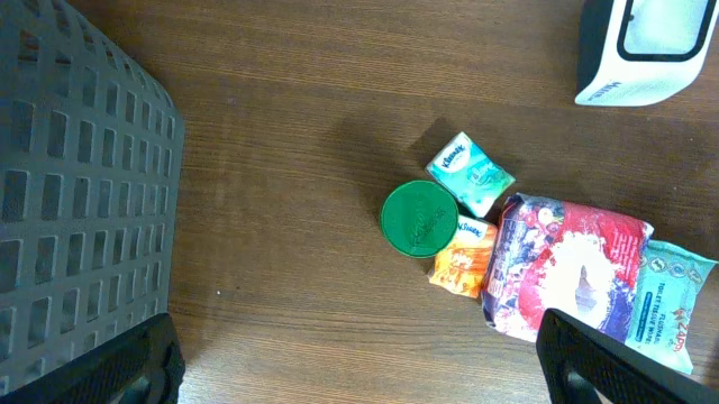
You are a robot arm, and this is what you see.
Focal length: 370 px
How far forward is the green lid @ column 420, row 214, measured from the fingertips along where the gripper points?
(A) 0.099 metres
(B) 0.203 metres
B
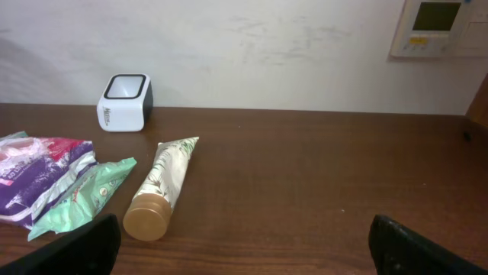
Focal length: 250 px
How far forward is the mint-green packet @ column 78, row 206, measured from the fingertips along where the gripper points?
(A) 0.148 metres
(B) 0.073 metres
A
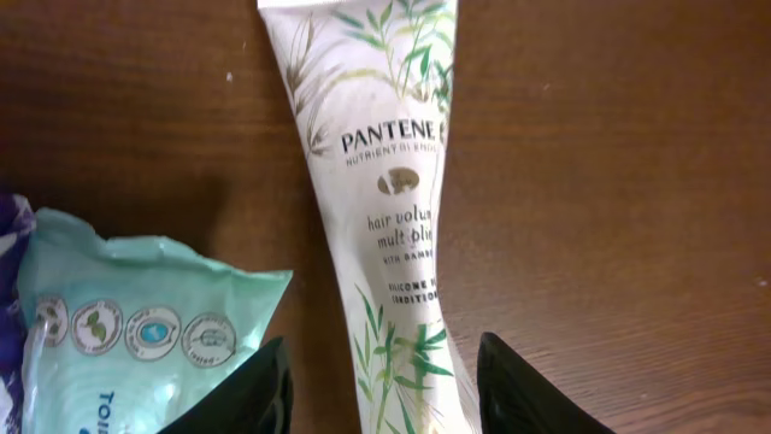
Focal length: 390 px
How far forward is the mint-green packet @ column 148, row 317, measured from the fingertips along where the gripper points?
0.011 metres
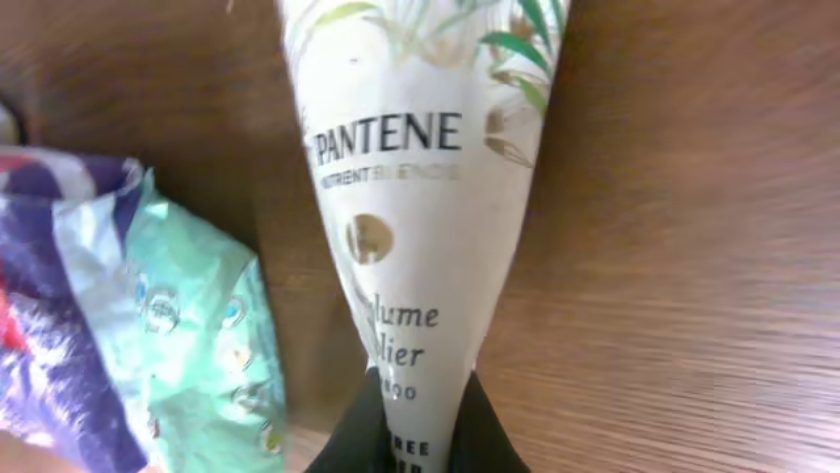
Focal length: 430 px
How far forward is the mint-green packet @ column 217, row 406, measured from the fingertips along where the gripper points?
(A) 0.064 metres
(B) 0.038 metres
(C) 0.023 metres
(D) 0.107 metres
B
